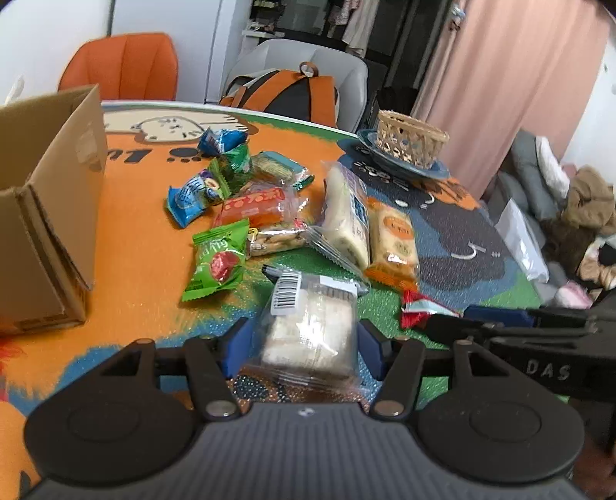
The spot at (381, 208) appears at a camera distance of 26.5 cm.
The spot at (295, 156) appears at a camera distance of 36.5 cm.
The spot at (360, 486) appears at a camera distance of 3.8 cm.
